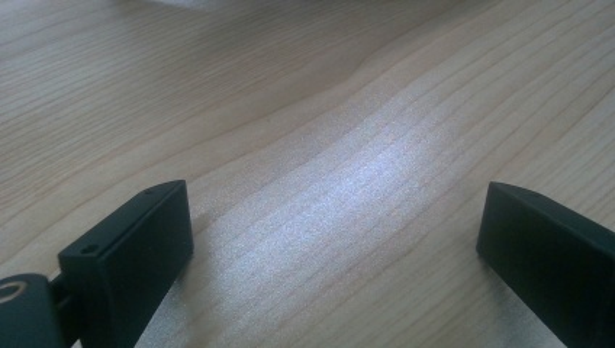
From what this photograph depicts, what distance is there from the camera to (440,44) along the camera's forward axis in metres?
0.180

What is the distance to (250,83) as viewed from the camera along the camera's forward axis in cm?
16.4

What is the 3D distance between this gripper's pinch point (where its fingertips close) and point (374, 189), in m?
0.029

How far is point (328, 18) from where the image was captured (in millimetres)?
190

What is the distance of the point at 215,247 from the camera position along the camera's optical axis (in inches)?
4.84

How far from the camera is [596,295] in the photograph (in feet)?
0.208

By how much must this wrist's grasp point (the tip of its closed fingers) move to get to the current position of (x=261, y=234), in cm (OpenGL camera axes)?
(-2.8, -1.6, -1.2)

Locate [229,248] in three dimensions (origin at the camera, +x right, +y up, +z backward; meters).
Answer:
(-0.030, -0.029, -0.123)

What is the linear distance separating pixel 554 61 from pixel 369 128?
4.64 inches

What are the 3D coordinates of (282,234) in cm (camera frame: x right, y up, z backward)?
(-1.0, -2.4, -12.6)

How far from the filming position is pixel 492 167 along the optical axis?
141 mm

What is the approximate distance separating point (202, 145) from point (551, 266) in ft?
0.436

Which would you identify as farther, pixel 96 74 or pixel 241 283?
pixel 96 74

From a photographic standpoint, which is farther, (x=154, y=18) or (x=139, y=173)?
(x=154, y=18)

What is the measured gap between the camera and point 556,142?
0.148 m

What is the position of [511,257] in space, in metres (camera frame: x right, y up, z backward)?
(0.055, -0.022, -0.084)

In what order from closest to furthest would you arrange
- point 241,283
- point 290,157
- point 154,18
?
point 241,283
point 290,157
point 154,18

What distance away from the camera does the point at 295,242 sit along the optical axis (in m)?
0.124

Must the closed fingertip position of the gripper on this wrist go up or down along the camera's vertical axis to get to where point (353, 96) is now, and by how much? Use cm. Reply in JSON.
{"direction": "up", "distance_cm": 4.7}

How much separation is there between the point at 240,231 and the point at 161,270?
0.048 m

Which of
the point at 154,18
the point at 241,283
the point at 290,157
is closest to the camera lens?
the point at 241,283

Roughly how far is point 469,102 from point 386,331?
118 mm

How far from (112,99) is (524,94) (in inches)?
8.31

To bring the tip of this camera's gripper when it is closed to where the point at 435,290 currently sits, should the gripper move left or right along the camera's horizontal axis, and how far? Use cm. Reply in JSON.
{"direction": "right", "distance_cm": 3.8}

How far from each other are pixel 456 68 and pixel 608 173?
0.084 m

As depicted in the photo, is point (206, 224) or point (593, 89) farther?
point (593, 89)

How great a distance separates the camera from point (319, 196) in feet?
0.439
